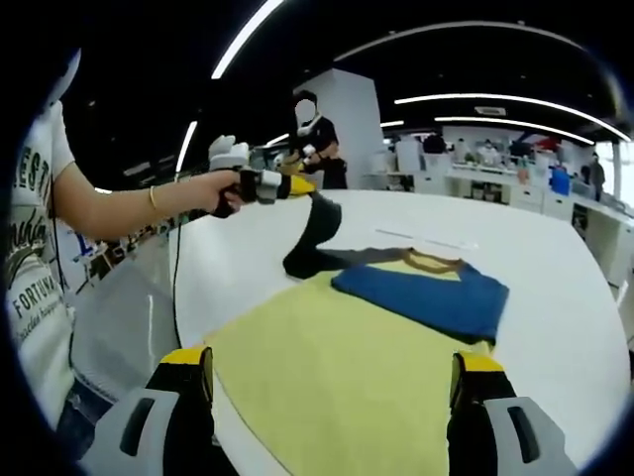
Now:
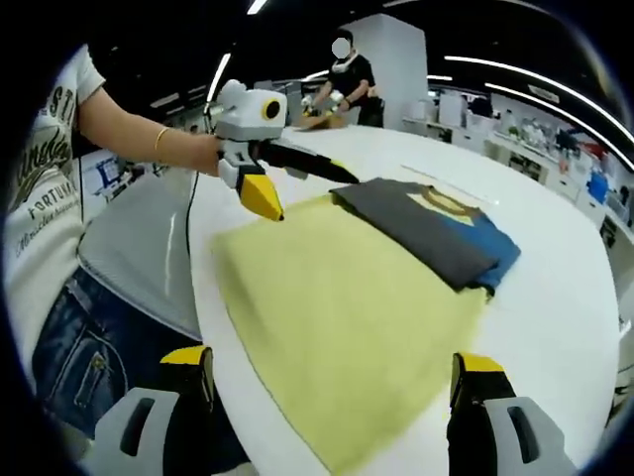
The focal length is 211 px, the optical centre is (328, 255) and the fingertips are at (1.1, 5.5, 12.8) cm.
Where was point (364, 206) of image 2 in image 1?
[352, 284]
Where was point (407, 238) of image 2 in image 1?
[402, 307]
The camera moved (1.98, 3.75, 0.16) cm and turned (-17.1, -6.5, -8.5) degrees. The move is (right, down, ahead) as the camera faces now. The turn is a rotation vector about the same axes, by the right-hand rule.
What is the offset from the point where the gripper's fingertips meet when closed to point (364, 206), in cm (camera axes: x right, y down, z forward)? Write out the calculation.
Same point in image 1: (352, 284)
Lens distortion: too large to triangulate
Depth ≈ 34.9 cm
Right of the camera ≈ 6.1 cm
Down from the camera ≈ -8.3 cm
Offset = (right, down, depth) − fingertips = (6.1, -8.3, 34.9) − (1.1, 5.5, 12.8) = (5.0, -13.8, 22.1) cm
Would the fingertips close on that exact spot? no
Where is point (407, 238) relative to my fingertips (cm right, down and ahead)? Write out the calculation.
Same point in image 1: (402, 307)
Lens distortion: too large to triangulate
Depth ≈ 28.2 cm
Right of the camera ≈ 11.2 cm
Down from the camera ≈ -2.4 cm
Offset = (right, down, depth) − fingertips = (11.2, -2.4, 28.2) − (1.1, 5.5, 12.8) = (10.1, -7.9, 15.4) cm
Would the fingertips close on that exact spot? no
